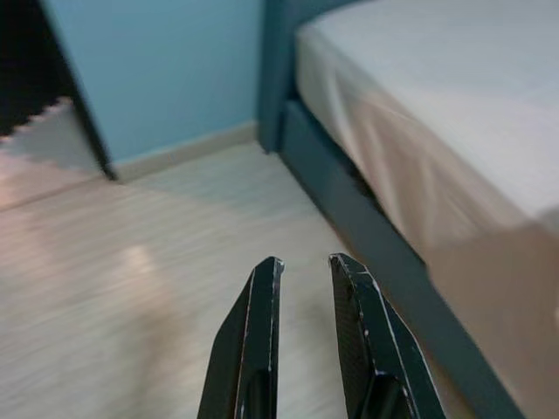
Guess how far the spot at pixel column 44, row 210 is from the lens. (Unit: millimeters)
889 mm
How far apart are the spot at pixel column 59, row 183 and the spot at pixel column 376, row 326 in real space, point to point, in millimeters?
1053 mm
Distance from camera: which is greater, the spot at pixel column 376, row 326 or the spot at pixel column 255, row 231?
the spot at pixel column 255, row 231
